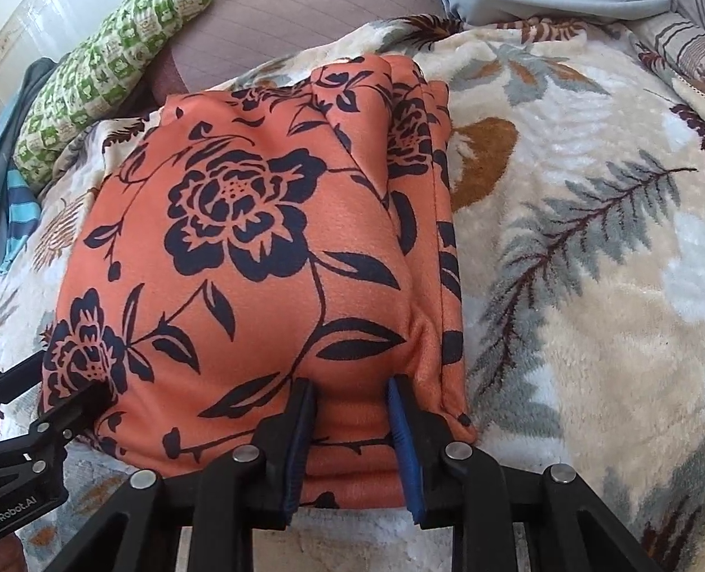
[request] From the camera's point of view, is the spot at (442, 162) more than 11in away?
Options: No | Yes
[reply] No
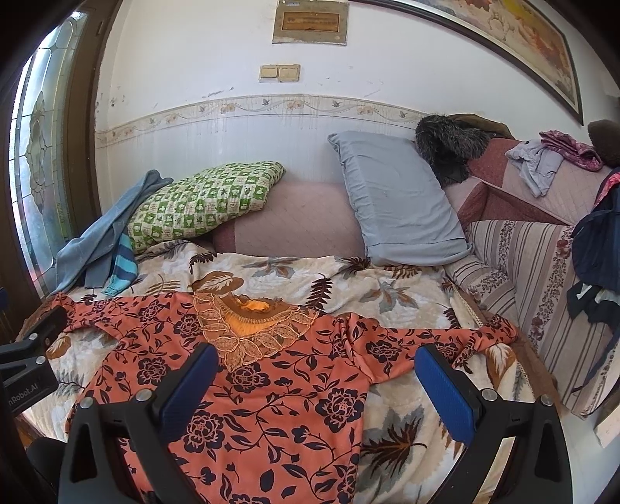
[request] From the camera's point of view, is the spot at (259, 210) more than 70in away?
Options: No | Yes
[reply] No
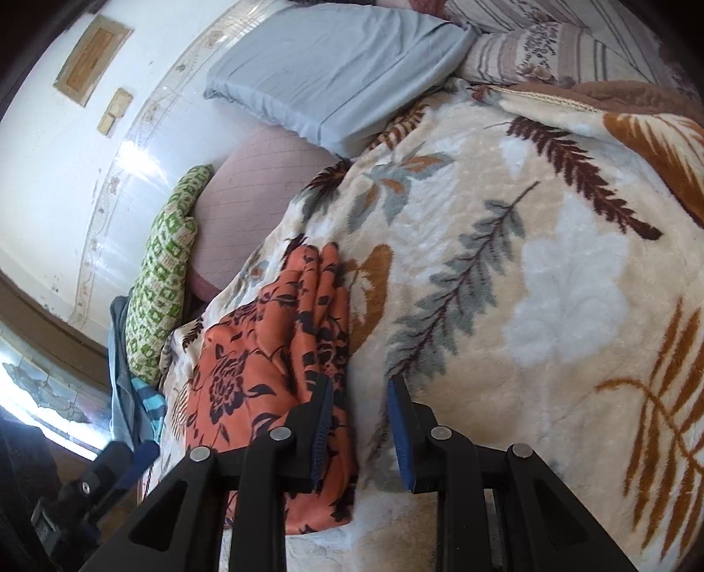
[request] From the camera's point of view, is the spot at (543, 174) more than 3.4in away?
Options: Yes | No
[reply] Yes
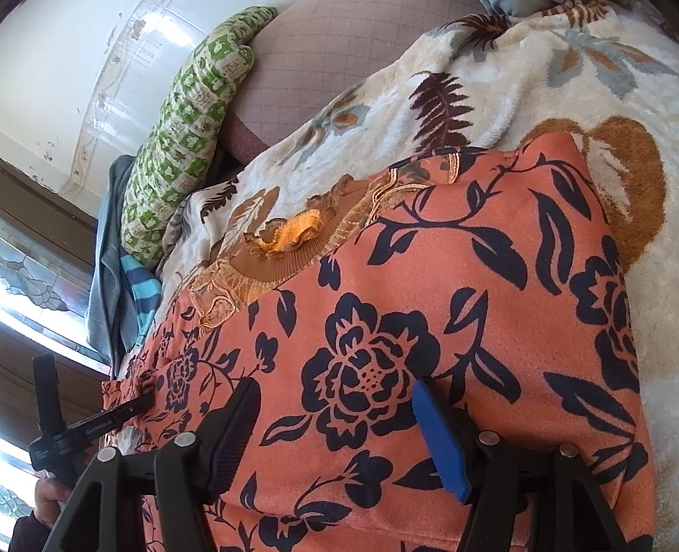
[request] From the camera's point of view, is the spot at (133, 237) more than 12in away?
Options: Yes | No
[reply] Yes
